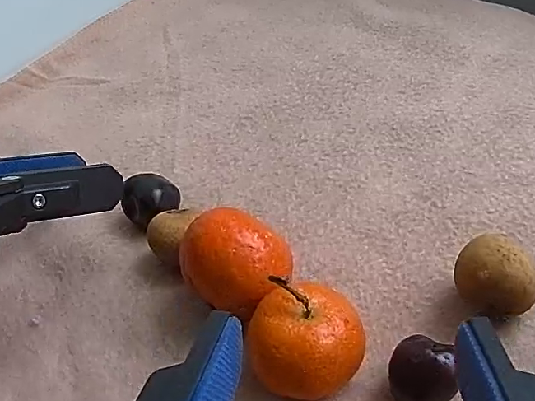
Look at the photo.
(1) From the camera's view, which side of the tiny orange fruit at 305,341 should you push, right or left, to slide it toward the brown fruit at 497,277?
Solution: left
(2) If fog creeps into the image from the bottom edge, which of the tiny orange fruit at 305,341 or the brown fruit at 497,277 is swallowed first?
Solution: the tiny orange fruit
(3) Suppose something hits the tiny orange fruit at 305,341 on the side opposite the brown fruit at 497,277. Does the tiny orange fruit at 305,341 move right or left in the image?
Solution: right
